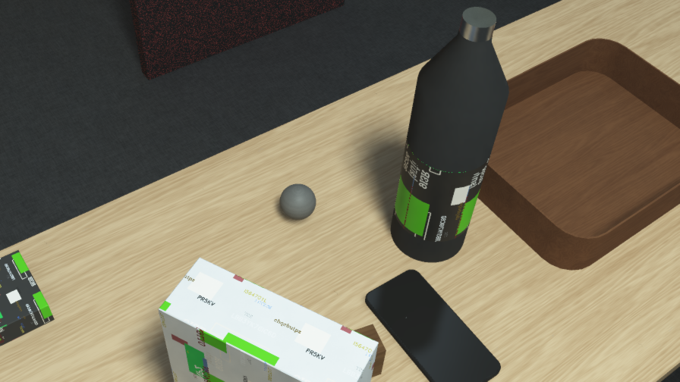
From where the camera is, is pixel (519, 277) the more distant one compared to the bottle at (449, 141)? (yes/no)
yes
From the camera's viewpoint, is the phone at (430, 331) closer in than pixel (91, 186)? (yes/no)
yes
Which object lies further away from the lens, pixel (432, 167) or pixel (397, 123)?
pixel (397, 123)
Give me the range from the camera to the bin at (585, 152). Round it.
around 101 cm
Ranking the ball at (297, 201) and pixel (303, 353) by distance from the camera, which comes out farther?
the ball at (297, 201)
